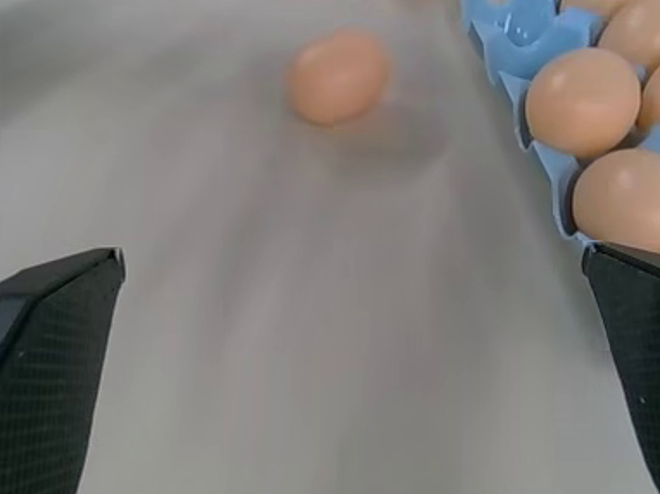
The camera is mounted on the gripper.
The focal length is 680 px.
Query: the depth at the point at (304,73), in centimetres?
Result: ~28.1 centimetres.
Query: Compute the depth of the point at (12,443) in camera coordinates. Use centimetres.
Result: ~6.6 centimetres.
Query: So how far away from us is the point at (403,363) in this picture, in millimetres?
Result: ~225 millimetres.
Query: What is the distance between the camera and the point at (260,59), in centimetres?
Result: ~34.4 centimetres.
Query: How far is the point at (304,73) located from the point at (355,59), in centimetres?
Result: ~2.2 centimetres.
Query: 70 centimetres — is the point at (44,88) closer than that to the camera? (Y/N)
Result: Y.
